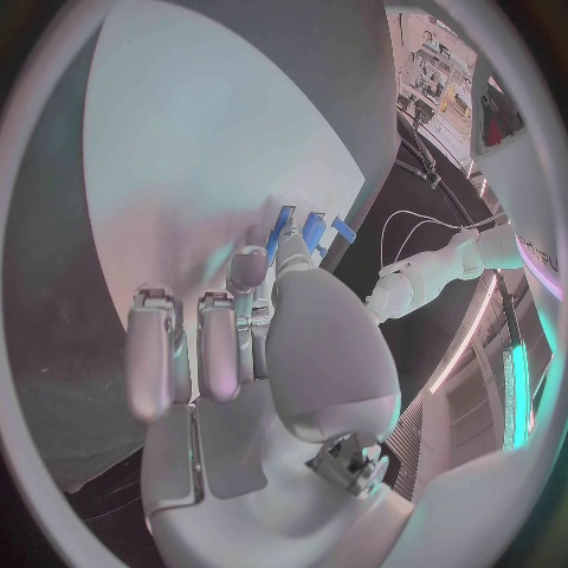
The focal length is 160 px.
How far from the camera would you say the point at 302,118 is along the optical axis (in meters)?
0.092

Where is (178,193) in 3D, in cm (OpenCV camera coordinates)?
(-4.8, -3.5, 6.4)

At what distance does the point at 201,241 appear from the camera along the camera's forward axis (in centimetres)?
9.1

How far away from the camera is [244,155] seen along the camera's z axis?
8.0cm

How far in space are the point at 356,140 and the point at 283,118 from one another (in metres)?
0.151

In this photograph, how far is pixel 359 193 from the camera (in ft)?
1.014

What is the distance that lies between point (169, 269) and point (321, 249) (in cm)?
21.4

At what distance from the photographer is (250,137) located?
0.247ft

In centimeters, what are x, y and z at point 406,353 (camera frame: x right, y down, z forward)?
(84.0, 36.7, 81.8)

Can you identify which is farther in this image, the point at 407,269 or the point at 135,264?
the point at 407,269

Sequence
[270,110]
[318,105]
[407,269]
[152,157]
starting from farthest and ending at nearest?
[407,269], [318,105], [270,110], [152,157]

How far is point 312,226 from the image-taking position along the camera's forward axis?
0.491ft

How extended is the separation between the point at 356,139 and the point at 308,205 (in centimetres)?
11.3

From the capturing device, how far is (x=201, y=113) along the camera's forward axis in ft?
0.164

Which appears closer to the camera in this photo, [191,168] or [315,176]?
[191,168]

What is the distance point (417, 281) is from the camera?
308 millimetres

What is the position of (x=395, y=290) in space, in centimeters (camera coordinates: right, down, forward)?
(27.9, 1.3, 32.3)

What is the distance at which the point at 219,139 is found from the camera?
6.4 cm

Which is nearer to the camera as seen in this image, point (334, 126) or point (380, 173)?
point (334, 126)

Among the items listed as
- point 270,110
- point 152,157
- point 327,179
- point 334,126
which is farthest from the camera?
point 327,179

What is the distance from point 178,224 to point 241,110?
0.058 m

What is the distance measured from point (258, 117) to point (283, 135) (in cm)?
2.5

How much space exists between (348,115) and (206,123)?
15.5 cm
